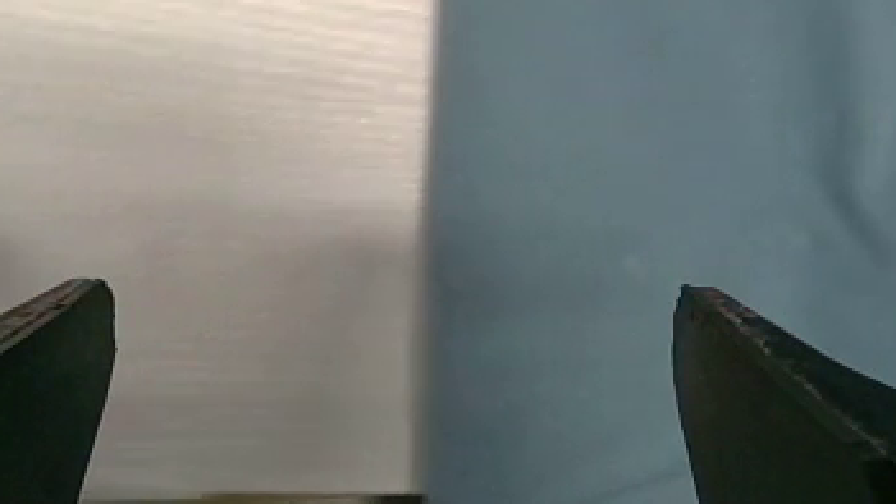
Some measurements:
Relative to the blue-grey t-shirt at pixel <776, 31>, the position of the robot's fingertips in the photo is lower.
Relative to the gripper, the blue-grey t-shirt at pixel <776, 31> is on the right.
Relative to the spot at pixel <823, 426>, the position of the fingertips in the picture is higher.
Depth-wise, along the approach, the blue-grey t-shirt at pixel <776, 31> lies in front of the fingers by 10.0 centimeters.
